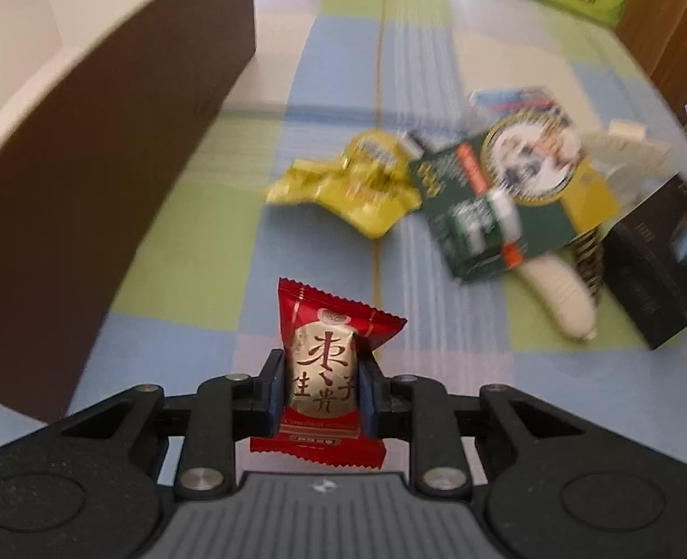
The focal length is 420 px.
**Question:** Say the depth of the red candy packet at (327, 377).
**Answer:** 5.0 in

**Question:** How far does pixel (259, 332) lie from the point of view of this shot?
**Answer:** 8.0 in

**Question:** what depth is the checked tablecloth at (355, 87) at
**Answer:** 12.0 in

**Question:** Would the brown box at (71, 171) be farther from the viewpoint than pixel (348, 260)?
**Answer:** No

